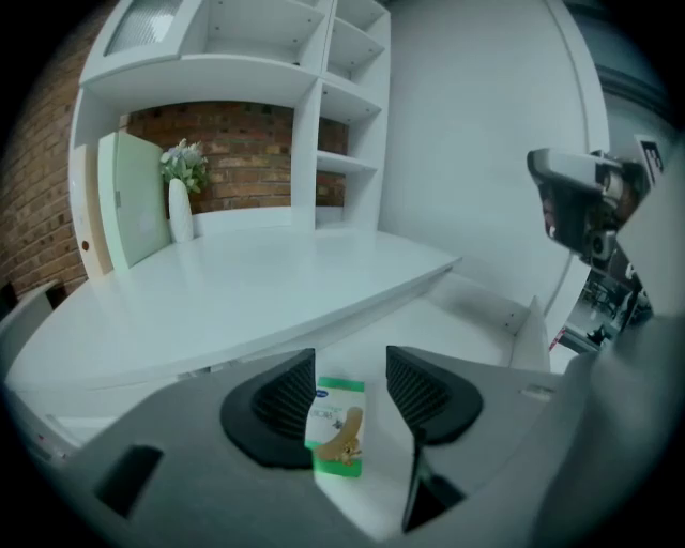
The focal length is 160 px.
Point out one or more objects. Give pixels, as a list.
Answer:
- vase [181,209]
- packet [338,426]

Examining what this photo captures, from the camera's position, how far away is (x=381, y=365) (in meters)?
0.256

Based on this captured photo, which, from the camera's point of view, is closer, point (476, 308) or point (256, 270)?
point (256, 270)

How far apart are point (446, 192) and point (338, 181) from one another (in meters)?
0.561

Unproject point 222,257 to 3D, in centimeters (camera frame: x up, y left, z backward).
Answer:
(3.1, 24.7, -27.8)

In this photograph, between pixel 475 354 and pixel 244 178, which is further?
pixel 244 178

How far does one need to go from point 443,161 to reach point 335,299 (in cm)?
87.8

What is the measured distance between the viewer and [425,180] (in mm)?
730

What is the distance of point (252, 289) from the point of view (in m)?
0.187

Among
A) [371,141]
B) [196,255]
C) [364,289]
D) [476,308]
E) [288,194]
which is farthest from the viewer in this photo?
[288,194]

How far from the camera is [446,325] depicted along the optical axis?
0.348 m

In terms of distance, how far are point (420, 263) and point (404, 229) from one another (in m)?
0.664

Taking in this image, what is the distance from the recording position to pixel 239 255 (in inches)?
11.52

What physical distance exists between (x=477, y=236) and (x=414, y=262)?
550mm

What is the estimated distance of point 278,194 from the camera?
667 millimetres

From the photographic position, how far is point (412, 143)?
2.346 feet

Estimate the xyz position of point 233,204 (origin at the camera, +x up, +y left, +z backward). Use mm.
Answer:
(286, 466, -570)

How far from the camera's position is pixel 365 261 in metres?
0.305
